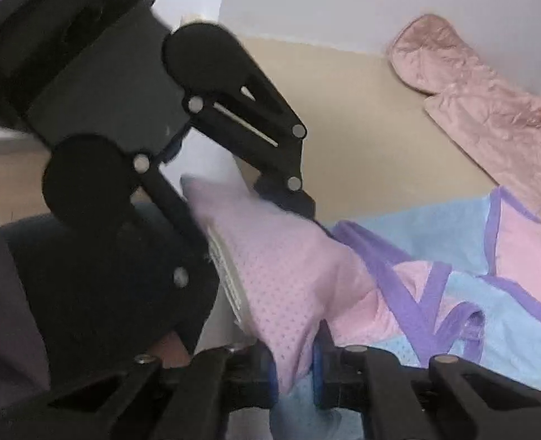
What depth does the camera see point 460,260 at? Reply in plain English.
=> Along the camera's viewing axis, point 460,260 is 28.4 cm out.
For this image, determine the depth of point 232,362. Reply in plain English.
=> Point 232,362 appears at a camera distance of 10.0 cm.
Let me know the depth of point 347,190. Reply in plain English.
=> The distance between the lens and point 347,190 is 32.2 cm.
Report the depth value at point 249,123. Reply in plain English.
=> The camera is separated from point 249,123 by 20.4 cm.
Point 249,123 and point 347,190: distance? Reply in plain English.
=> The straight-line distance between point 249,123 and point 347,190 is 14.0 cm.
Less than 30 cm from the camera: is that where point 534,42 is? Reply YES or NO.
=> NO
